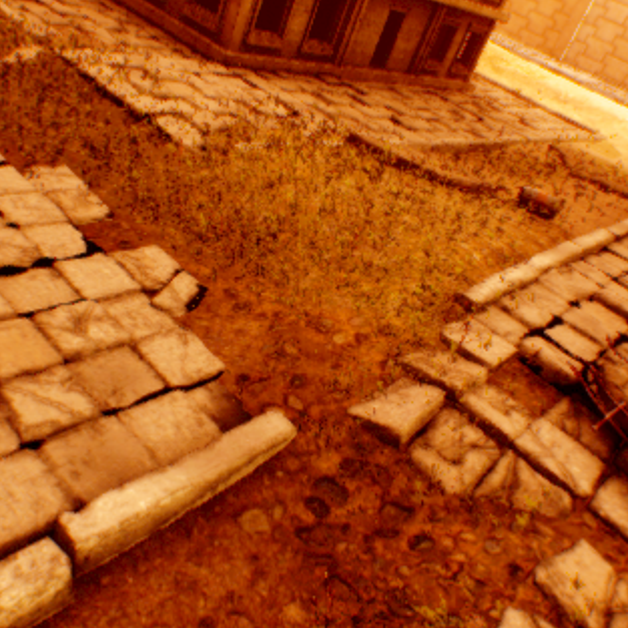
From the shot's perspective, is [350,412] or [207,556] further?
[350,412]

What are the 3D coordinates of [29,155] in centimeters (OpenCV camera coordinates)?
(-437, -244, 973)

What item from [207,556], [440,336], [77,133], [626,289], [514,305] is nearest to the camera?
[207,556]

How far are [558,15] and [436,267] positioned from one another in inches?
1886

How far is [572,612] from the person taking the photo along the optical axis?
5.34 meters

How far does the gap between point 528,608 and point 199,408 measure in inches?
139

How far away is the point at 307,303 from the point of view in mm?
8530

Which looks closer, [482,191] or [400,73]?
[482,191]

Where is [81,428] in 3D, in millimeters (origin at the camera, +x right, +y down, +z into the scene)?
(-2147, 1048, 5921)

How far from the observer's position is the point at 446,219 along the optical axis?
36.5 feet

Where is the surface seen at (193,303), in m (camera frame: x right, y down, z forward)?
(-1.54, -0.14, 8.19)

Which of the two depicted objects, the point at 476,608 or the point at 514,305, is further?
the point at 514,305

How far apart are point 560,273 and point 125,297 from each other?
295 inches

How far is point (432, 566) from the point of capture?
5.73 metres

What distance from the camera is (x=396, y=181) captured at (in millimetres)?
12305

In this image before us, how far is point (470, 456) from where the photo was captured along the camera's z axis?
6.78 meters

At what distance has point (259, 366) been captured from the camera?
24.7 feet

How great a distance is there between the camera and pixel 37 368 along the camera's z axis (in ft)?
20.8

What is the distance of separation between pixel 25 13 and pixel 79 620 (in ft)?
49.6

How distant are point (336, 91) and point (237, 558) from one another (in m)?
16.2

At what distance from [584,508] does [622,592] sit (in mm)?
1031

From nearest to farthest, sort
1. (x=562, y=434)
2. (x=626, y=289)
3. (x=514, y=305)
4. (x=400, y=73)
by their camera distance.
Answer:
(x=562, y=434), (x=514, y=305), (x=626, y=289), (x=400, y=73)

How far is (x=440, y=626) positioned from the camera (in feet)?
15.5
